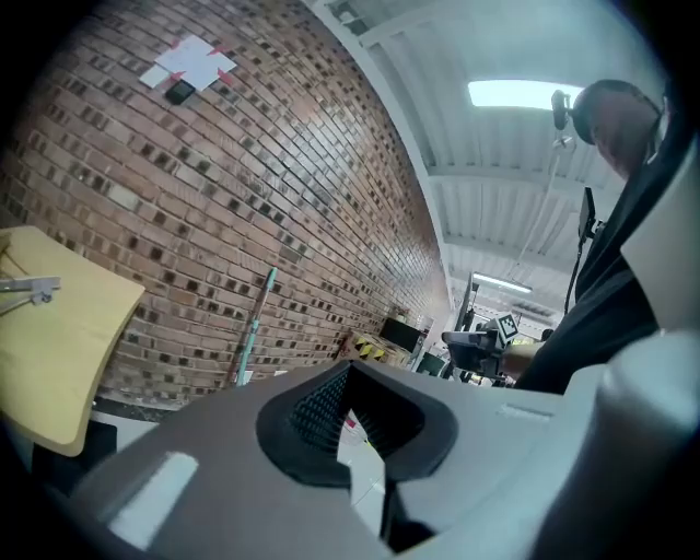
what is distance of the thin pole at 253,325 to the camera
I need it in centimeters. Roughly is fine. 68
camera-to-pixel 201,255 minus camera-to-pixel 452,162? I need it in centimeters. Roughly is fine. -105
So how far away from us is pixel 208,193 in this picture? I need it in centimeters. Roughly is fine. 46
